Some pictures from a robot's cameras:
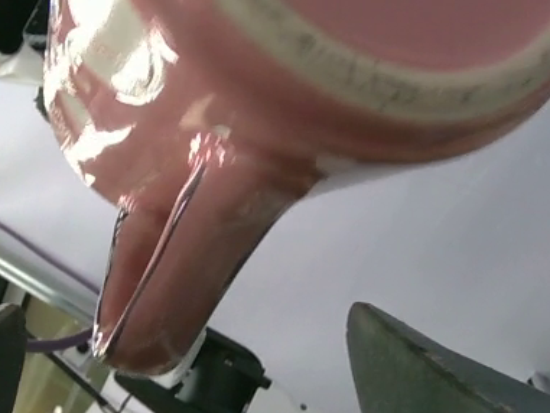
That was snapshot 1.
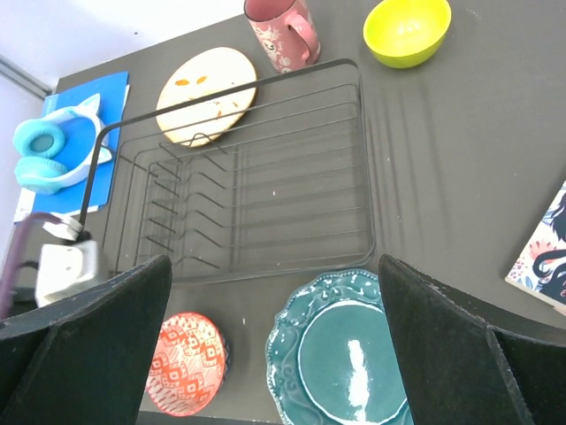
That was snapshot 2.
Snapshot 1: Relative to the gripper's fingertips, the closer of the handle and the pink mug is the handle.
